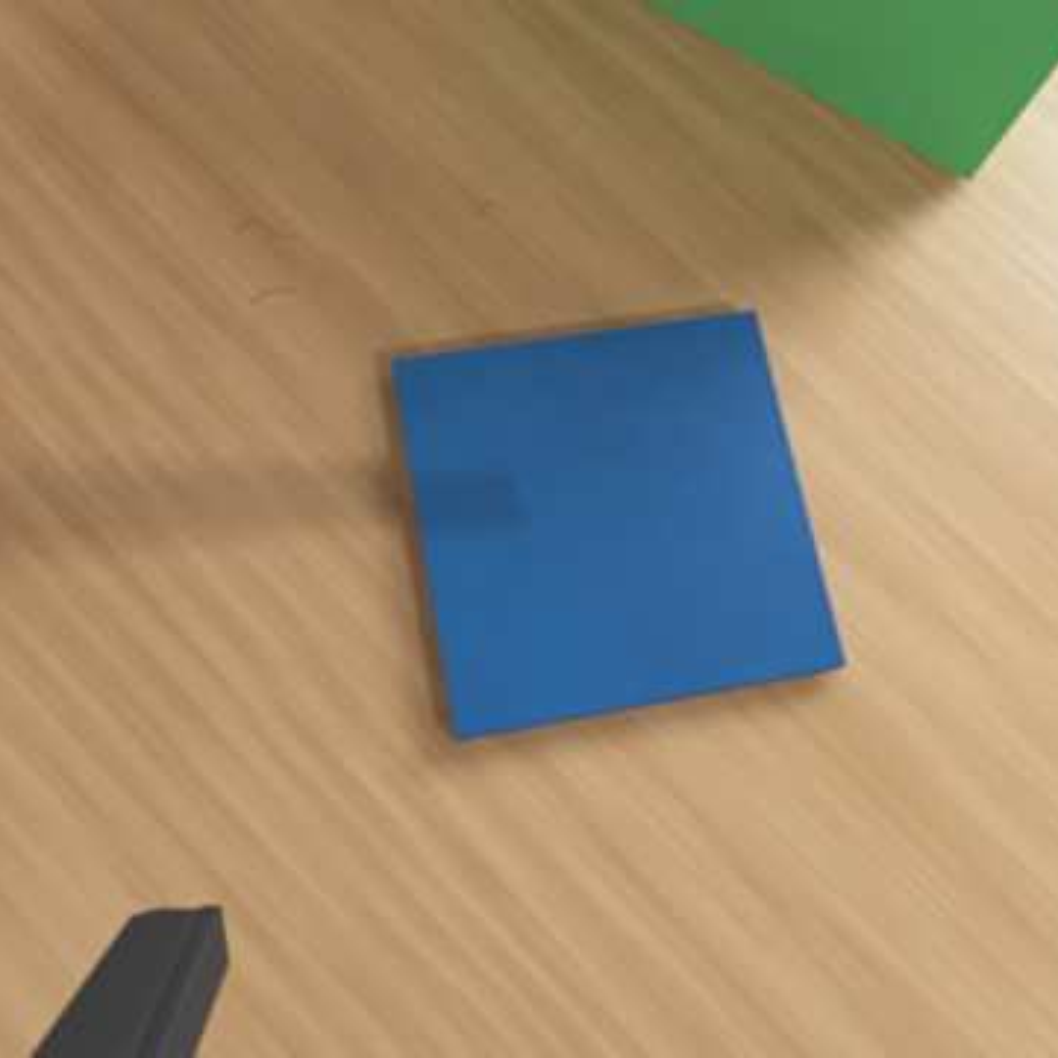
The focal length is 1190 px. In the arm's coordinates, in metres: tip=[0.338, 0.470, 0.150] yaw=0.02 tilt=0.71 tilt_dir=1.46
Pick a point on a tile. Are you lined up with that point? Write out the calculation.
Tile: pixel (612, 521)
Spot straight below the gripper: (611, 908)
Gap right in the picture ≈ -0.001 m
Gap up in the picture ≈ 0.057 m
Picture right, in the arm's axes = (cos(yaw), sin(yaw)) = (cos(0.02), sin(0.02)) = (1.000, 0.020)
Picture up, in the arm's axes = (-sin(yaw), cos(yaw)) = (-0.020, 1.000)
Move = gap right × picture right + gap up × picture up = -0.001 × (1.000, 0.020) + 0.057 × (-0.020, 1.000) = (-0.002, 0.057) m
New position = tip + move = (0.338, 0.470) + (-0.002, 0.057) = (0.336, 0.527) m
Distance to move = √((-0.002)² + 0.057²) = 0.057 m
Lined up (within 0.02 m)? 0.057 ≥ 0.02, so no
